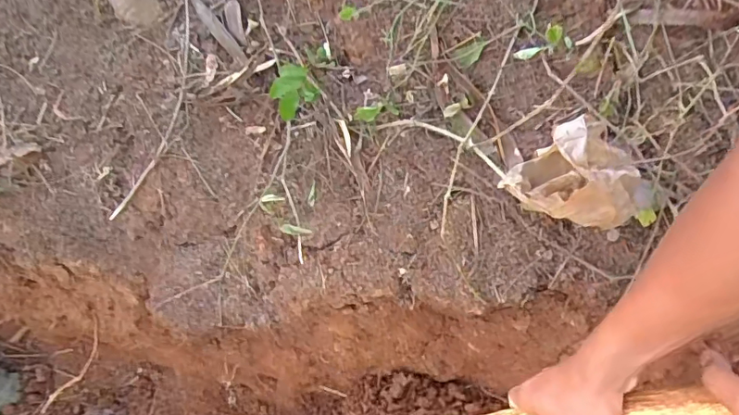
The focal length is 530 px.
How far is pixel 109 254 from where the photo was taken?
81.3 cm

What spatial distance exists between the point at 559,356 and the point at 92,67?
33.50 inches

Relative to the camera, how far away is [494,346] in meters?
0.752

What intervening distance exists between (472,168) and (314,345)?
0.351 metres

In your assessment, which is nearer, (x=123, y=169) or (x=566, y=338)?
(x=566, y=338)

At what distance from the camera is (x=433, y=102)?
0.734 m

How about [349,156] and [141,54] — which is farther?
[141,54]

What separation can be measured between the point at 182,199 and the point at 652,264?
2.056 ft

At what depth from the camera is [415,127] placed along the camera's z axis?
2.345 feet

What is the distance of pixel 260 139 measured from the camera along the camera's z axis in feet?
2.516

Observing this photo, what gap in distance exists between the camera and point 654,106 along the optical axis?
0.715 m

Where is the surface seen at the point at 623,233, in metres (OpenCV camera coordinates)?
(0.321, 0.033, 0.669)

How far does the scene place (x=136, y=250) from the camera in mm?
809

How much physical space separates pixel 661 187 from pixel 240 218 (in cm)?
56.8

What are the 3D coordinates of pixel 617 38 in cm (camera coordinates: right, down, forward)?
(33.8, -23.0, 72.2)

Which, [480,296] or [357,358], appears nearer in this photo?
[480,296]

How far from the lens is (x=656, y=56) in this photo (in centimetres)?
71.4

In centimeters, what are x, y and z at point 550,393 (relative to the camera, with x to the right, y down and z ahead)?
(15.3, 15.7, 44.9)

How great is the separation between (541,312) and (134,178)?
2.038 feet

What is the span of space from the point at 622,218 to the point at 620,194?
0.032 m

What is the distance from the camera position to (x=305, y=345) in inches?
31.32
